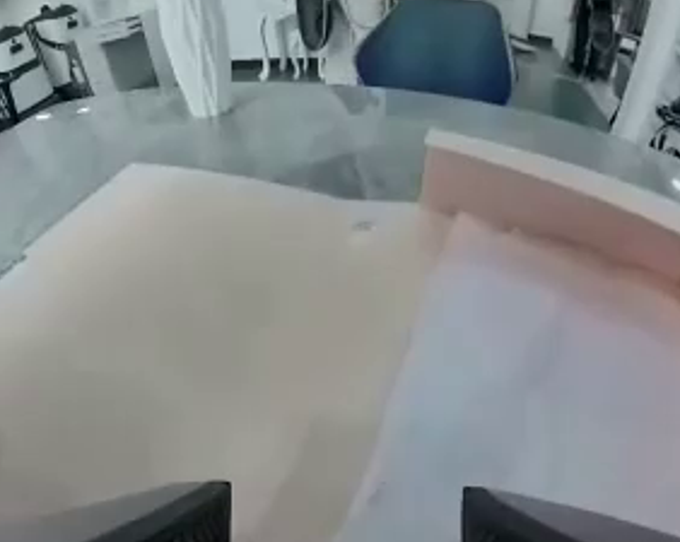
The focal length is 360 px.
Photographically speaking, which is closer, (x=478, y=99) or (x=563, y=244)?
(x=563, y=244)

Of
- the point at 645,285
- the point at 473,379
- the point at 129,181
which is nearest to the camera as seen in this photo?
the point at 473,379

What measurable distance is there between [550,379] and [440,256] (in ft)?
0.312

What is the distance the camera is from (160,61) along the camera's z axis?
120.02 inches

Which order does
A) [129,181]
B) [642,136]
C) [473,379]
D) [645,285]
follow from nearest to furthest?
[473,379]
[645,285]
[129,181]
[642,136]

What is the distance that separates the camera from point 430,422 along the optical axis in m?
0.142

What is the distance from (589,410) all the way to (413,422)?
82mm

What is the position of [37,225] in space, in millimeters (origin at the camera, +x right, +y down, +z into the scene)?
(-285, -50, 291)

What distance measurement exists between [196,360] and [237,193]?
0.505 feet

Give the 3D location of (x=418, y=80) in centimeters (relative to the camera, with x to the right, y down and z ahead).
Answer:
(21.2, -53.0, 95.3)

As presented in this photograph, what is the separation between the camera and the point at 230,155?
34.7cm

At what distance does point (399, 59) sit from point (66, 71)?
406.2cm

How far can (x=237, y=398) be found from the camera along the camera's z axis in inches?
6.19

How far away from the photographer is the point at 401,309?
0.189 metres

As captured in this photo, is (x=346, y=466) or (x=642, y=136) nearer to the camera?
(x=346, y=466)

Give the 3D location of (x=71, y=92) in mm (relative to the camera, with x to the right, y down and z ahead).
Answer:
(-2872, -1985, 3285)

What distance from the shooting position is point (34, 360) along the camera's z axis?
17.7 centimetres

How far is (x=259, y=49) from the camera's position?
320.9 centimetres

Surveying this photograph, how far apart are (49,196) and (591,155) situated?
0.574 meters

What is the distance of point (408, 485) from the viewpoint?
124mm

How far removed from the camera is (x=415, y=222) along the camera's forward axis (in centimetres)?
24.0

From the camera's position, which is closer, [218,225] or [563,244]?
[563,244]
